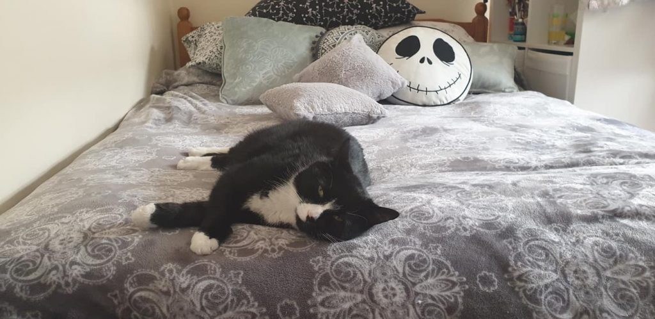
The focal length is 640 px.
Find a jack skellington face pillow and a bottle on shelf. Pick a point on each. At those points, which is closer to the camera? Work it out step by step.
Jack skellington face pillow: at (428, 66), depth ≈ 255.7 cm
Bottle on shelf: at (557, 25), depth ≈ 282.5 cm
Compare the depths: 255.7 < 282.5
Closer: jack skellington face pillow
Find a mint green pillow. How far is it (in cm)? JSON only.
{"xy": [263, 56], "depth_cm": 267.4}
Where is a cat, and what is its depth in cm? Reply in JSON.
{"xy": [277, 187], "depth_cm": 150.4}
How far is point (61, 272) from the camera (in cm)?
132.4
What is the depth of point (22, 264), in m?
1.328
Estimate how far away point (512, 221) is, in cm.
139.2
